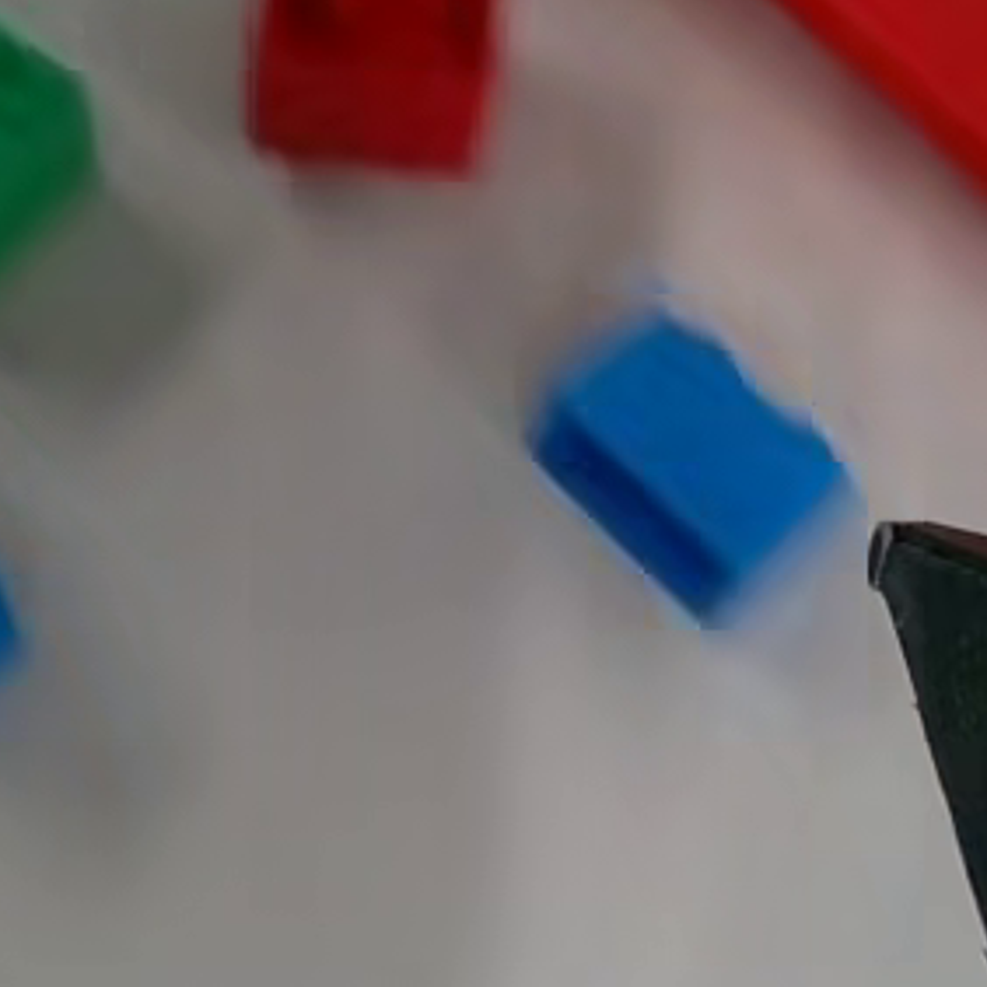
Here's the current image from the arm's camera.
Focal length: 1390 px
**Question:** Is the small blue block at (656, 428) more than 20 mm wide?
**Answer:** Yes

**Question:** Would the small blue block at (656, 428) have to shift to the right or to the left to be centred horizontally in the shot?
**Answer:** left

